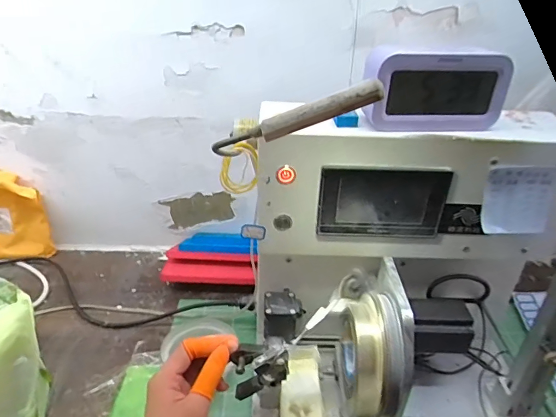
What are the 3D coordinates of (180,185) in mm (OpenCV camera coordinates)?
(-173, -40, 741)

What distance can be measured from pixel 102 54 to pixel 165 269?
35.7cm

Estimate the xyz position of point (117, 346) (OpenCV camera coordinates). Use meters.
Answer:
(-0.235, 0.202, 0.611)

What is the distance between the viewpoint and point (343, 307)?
0.447 meters

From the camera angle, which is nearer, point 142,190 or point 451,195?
point 451,195

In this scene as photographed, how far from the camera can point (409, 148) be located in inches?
17.28

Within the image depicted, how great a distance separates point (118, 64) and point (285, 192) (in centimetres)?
37.8

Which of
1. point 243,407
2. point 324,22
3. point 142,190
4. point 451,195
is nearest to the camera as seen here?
point 451,195

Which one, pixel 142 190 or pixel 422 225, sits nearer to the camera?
pixel 422 225

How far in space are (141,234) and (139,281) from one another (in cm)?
10.2

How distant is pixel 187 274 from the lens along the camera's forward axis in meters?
0.700

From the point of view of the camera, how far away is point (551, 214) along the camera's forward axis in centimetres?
45.1

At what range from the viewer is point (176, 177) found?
73.1cm

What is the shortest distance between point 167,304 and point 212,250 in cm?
11.7

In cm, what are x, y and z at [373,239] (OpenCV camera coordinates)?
(11.0, 3.6, 48.3)

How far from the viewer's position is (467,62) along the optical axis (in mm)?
392

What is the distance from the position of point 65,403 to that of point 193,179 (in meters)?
0.382

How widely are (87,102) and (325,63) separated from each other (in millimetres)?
381

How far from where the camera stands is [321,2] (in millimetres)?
590

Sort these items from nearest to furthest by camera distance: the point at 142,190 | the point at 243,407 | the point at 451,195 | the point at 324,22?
the point at 451,195, the point at 243,407, the point at 324,22, the point at 142,190

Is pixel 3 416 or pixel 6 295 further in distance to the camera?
pixel 6 295

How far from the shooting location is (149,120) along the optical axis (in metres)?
0.682

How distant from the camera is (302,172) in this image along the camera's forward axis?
0.448 meters
